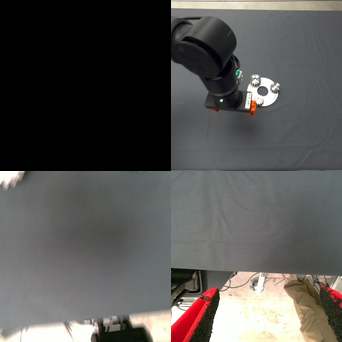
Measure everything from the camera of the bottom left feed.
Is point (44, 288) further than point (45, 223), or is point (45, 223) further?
point (44, 288)

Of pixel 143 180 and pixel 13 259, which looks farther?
pixel 13 259

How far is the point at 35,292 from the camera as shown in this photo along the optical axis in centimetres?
27.5

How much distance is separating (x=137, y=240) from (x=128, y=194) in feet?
0.200

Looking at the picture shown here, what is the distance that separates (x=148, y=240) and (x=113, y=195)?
7.6 centimetres

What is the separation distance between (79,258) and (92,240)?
0.101 ft

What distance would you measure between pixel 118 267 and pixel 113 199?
94mm

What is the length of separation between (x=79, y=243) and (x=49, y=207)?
0.057m

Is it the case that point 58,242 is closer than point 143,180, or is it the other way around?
point 143,180

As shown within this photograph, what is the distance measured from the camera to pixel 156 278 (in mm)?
284

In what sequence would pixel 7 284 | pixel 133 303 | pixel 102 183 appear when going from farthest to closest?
pixel 133 303 → pixel 7 284 → pixel 102 183

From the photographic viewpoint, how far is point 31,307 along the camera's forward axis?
290mm

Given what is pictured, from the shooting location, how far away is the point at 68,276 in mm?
267

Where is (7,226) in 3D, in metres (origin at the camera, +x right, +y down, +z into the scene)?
(-0.091, -0.035, 0.219)

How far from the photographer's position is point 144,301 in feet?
1.003

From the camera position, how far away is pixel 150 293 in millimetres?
298

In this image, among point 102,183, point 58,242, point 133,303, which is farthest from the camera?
point 133,303

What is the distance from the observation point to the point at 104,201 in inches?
8.55

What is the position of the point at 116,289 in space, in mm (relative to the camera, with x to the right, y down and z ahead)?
(45, 48, 288)

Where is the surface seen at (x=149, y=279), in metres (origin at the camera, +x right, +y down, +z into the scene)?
(0.091, 0.032, 0.284)

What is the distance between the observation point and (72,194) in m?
0.209

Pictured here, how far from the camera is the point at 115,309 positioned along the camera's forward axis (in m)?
0.309

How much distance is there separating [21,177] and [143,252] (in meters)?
0.173
